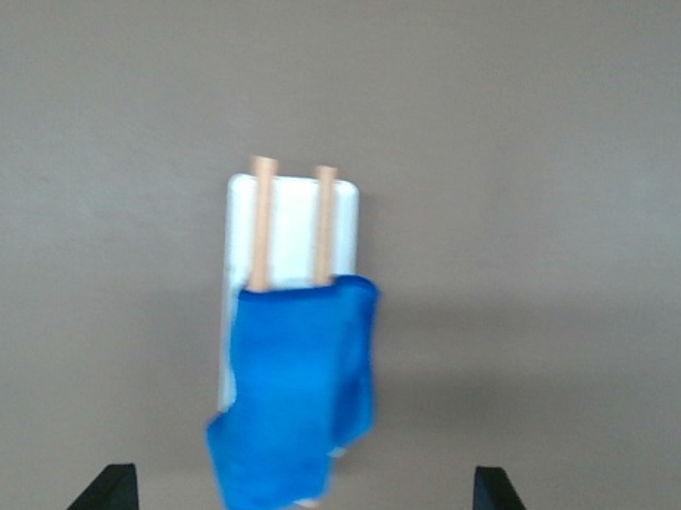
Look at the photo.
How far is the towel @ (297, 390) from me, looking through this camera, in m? 0.380m
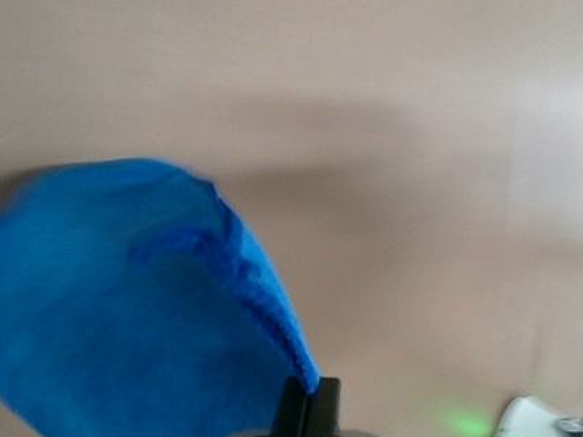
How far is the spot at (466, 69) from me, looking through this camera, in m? 0.723m
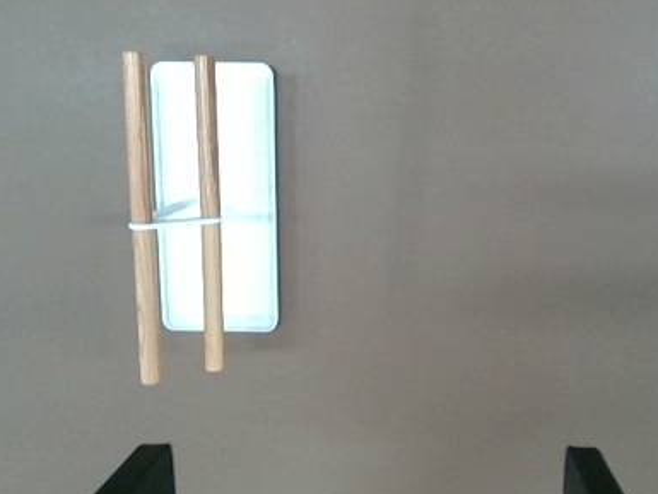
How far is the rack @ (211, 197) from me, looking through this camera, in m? 0.508m
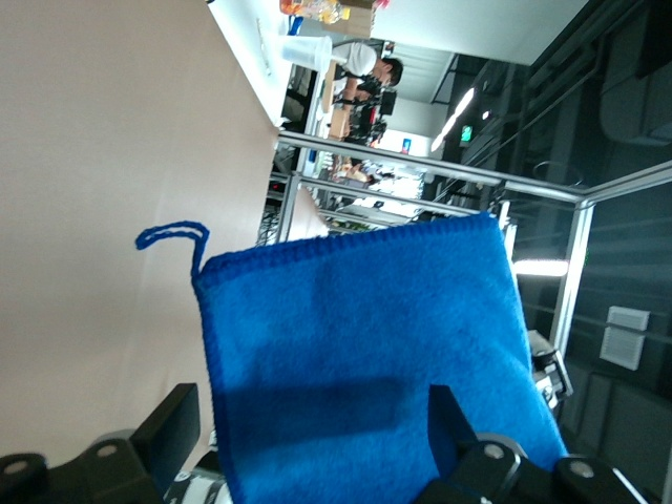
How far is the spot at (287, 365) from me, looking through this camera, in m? 0.163m
